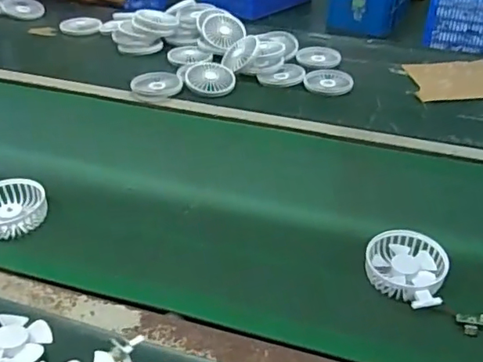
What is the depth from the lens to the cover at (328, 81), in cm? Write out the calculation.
Opposite edges: (303, 83), (353, 83)
Real size across the line of sight ≈ 9.2 cm
Apparent size = 353 - 303 = 50 px
Focal length ≈ 530 px
Depth = focal length * real size / apparent size = 530 * 9.2 / 50 = 97.5 cm
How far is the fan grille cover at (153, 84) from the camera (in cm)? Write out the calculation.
Opposite edges: (129, 86), (183, 84)
Real size across the line of sight ≈ 9.2 cm
Apparent size = sqrt((183 - 129)^2 + (86 - 84)^2) = 54 px
Depth = focal length * real size / apparent size = 530 * 9.2 / 54 = 90.3 cm
